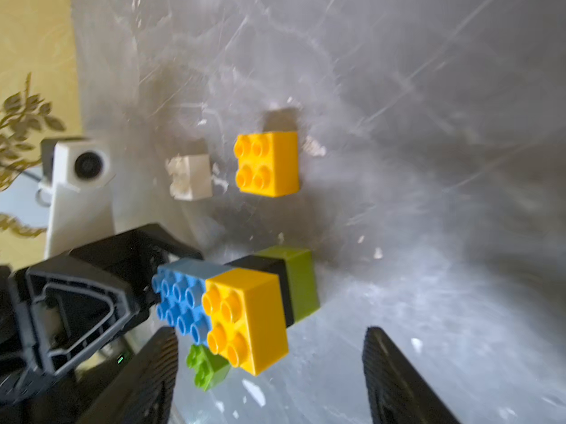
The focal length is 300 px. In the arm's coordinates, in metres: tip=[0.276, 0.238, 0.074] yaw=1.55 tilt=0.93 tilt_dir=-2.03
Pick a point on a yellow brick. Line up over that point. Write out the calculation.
Yellow brick: pixel (243, 308)
Where the gripper would land: (382, 278)
Offset right in the image ≈ -0.030 m
Offset up in the image ≈ -0.007 m
Image right, in the arm's axes = (cos(yaw), sin(yaw)) = (cos(1.55), sin(1.55)) = (0.021, 1.000)
Image up, in the arm's axes = (-sin(yaw), cos(yaw)) = (-1.000, 0.021)
Move = offset right * image right + offset up * image up = -0.030 * (0.021, 1.000) + (-0.007) * (-1.000, 0.021) = (0.006, -0.030) m
Target = tip + move = (0.276, 0.238) + (0.006, -0.030) = (0.282, 0.208) m
Distance to move = sqrt(0.006^2 + (-0.030)^2) = 0.031 m
Lined up before the move (within 0.02 m)? 0.031 >= 0.02, so no
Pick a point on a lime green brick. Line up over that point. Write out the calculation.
Lime green brick: pixel (294, 255)
Where the gripper would land: (382, 278)
Offset right in the image ≈ -0.045 m
Offset up in the image ≈ -0.001 m
Image right, in the arm's axes = (cos(yaw), sin(yaw)) = (cos(1.55), sin(1.55)) = (0.021, 1.000)
Image up, in the arm's axes = (-sin(yaw), cos(yaw)) = (-1.000, 0.021)
Move = offset right * image right + offset up * image up = -0.045 * (0.021, 1.000) + (-0.001) * (-1.000, 0.021) = (0.000, -0.045) m
Target = tip + move = (0.276, 0.238) + (0.000, -0.045) = (0.276, 0.193) m
Distance to move = sqrt(0.000^2 + (-0.045)^2) = 0.045 m
Lined up before the move (within 0.02 m)? 0.045 >= 0.02, so no
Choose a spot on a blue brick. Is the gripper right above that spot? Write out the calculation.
Blue brick: pixel (180, 278)
Where the gripper would land: (382, 278)
Offset right in the image ≈ -0.090 m
Offset up in the image ≈ -0.016 m
Image right, in the arm's axes = (cos(yaw), sin(yaw)) = (cos(1.55), sin(1.55)) = (0.021, 1.000)
Image up, in the arm's axes = (-sin(yaw), cos(yaw)) = (-1.000, 0.021)
Move = offset right * image right + offset up * image up = -0.090 * (0.021, 1.000) + (-0.016) * (-1.000, 0.021) = (0.014, -0.090) m
Target = tip + move = (0.276, 0.238) + (0.014, -0.090) = (0.290, 0.148) m
Distance to move = sqrt(0.014^2 + (-0.090)^2) = 0.091 m
Lined up (within 0.02 m)? 0.091 >= 0.02, so no
